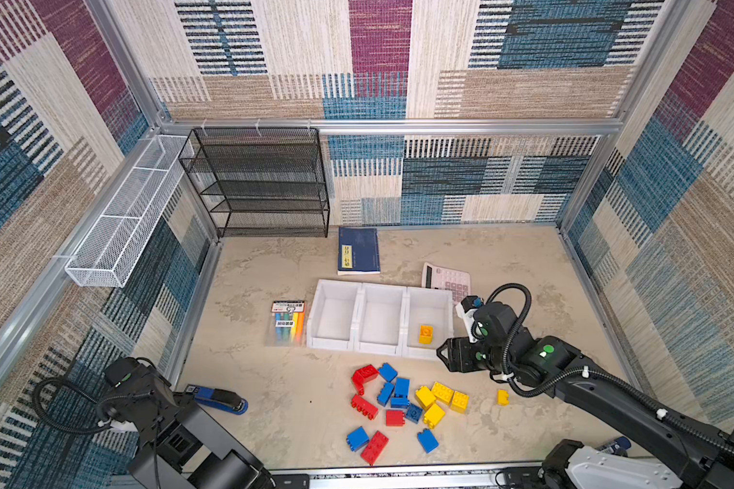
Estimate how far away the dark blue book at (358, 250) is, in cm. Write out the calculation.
Real size ≈ 12.7 cm
Edge pixels: (338, 250), (379, 250)
Size in the image = 379 - 338 = 41 px
Focal length ≈ 370 px
Depth = focal length * real size / size in the image = 370 * 12.7 / 41 = 114.6 cm
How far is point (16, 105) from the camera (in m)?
0.581
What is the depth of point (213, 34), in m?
0.792
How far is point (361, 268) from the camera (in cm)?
112.5
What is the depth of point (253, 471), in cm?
45.4
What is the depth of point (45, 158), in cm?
63.2
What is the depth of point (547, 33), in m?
0.809
